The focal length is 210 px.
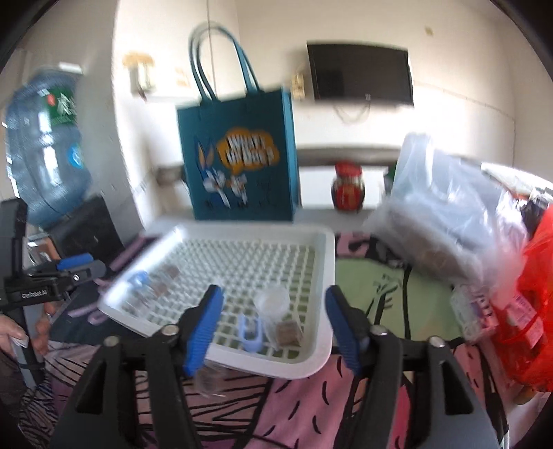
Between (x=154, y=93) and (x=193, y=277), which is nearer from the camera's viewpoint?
(x=193, y=277)

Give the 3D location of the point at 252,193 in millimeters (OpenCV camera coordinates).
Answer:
(-48, -90, 468)

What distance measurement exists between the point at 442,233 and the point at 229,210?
441 mm

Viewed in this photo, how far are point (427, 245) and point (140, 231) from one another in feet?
2.231

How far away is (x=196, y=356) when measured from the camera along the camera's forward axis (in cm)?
6.8

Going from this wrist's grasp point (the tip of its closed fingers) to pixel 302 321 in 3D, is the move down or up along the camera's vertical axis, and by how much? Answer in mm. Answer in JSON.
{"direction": "down", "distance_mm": 62}

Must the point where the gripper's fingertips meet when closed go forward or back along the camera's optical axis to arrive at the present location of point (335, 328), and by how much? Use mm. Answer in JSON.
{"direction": "back", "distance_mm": 38}

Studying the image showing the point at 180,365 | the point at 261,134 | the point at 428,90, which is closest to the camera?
the point at 180,365

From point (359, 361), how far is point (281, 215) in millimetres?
412

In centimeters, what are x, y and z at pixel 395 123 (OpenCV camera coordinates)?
(88.8, -80.1, 120.4)

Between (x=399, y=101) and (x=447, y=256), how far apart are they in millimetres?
1417

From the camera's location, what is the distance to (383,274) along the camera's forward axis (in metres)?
0.280

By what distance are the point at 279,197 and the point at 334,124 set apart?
118.8cm

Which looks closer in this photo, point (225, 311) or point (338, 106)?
point (225, 311)

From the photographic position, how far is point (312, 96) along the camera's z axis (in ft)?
4.083

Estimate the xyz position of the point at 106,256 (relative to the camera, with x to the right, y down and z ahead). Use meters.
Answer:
(-0.468, 0.065, 0.454)

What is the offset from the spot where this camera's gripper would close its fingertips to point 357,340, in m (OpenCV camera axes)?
(0.031, 0.005, -0.060)

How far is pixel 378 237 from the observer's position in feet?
1.166

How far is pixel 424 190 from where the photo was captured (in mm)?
270

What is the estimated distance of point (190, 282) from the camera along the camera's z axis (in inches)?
11.68

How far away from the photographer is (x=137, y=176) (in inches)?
19.29

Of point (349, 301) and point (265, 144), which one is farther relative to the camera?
point (265, 144)

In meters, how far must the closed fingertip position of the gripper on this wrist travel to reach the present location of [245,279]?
0.172

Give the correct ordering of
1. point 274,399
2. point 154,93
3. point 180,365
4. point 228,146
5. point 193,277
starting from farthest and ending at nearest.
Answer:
point 154,93, point 228,146, point 193,277, point 274,399, point 180,365

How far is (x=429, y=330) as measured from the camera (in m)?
0.178

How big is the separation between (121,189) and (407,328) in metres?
0.693

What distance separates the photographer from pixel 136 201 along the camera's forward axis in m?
0.497
